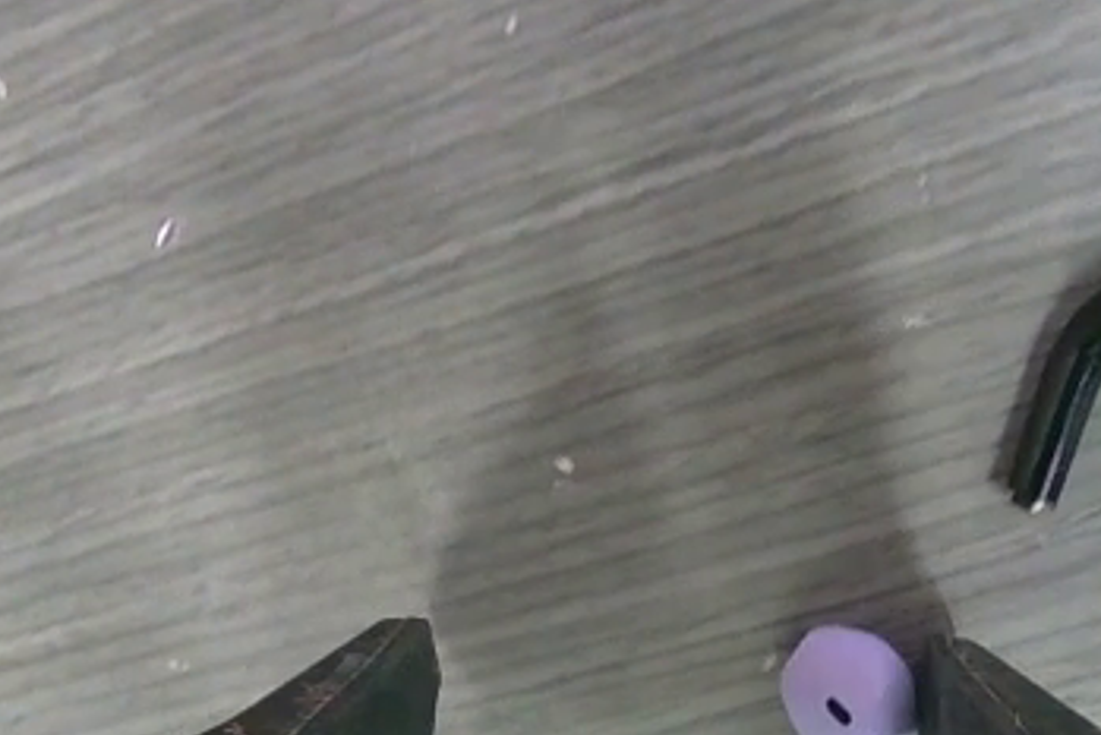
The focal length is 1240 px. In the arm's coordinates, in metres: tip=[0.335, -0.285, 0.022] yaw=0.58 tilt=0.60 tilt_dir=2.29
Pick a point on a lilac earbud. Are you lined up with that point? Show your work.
Lilac earbud: at (847, 682)
Where the gripper would land if lowered straight down: (673, 638)
Offset right in the image ≈ 0.021 m
Offset up in the image ≈ -0.001 m
Image right, in the arm's axes = (cos(yaw), sin(yaw)) = (cos(0.58), sin(0.58)) = (0.836, 0.548)
Image up, in the arm's axes = (-sin(yaw), cos(yaw)) = (-0.548, 0.836)
Move = offset right × image right + offset up × image up = 0.021 × (0.836, 0.548) + (-0.001) × (-0.548, 0.836) = (0.018, 0.011) m
New position = tip + move = (0.335, -0.285) + (0.018, 0.011) = (0.353, -0.274) m
Distance to move = √(0.018² + 0.011²) = 0.021 m
Lined up (within 0.02 m)? 0.021 ≥ 0.02, so no
